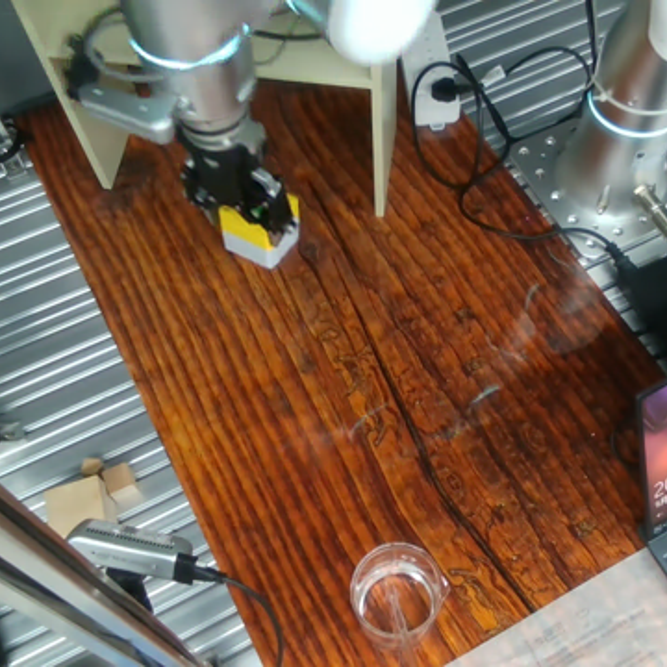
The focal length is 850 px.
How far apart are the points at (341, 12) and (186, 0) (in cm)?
12.4
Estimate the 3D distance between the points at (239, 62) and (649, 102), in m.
0.52
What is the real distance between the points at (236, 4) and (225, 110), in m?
0.10
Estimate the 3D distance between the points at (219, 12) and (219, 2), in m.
0.01
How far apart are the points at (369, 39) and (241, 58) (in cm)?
14.7
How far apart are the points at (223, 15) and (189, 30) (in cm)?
3.1
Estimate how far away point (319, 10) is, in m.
0.66
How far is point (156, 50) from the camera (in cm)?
71.0
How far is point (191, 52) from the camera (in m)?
0.71
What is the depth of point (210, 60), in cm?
73.5
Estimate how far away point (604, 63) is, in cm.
103.3
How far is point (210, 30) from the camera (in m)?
0.70
